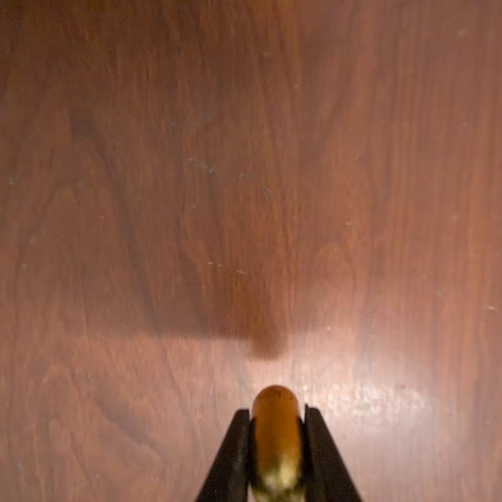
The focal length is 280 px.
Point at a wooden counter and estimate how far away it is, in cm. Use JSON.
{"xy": [449, 217], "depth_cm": 12.1}
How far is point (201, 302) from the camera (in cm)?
12.1
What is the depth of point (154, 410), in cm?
12.9
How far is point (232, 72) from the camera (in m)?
0.107
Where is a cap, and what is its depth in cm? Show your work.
Pixel: (275, 428)
Endpoints: (253, 443), (302, 443)
Size in pixels = 302 - 253 = 49 px
Real size ≈ 1.3 cm
Depth = focal length · real size / size in pixels = 280 · 1.3 / 49 = 7.4 cm
